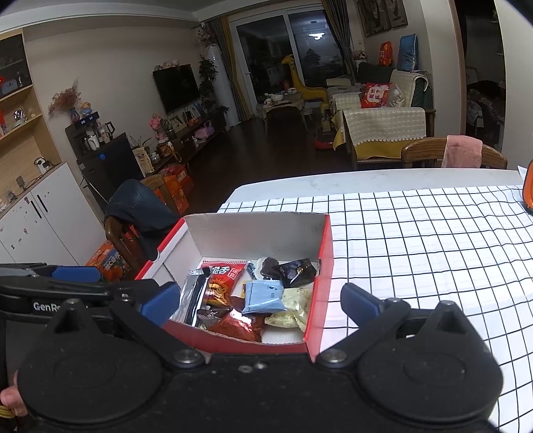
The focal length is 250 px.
If a tool must reach the black grid @ (461, 245) from the side facing the pale blue packet @ (263, 295), is that left or right, from the camera's view? -> left
Which side edge of the image does the pale blue packet @ (263, 295) fail to be nearer to than the black grid @ (461, 245), right or left? -> right
